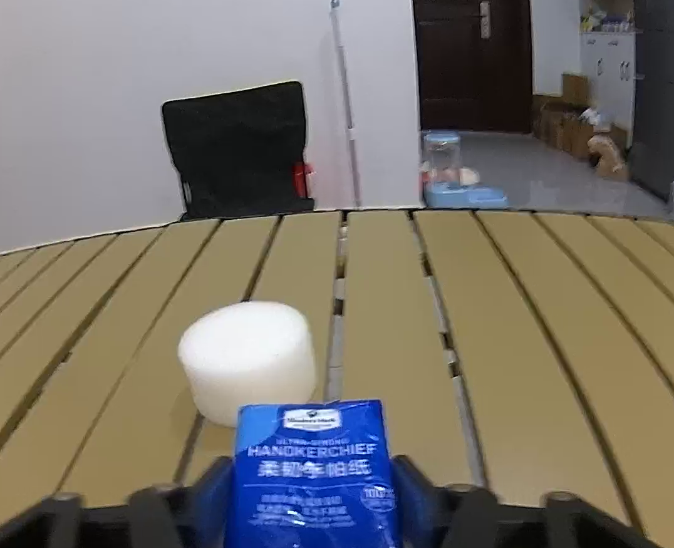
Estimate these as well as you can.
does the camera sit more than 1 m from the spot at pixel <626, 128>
yes
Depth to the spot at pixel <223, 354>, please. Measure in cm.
19.4 cm
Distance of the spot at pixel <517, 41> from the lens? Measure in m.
3.332 m
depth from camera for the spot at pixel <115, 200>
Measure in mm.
1694 mm
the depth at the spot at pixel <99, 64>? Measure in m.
1.457 m
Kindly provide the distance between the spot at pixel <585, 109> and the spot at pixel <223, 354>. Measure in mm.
4031 mm
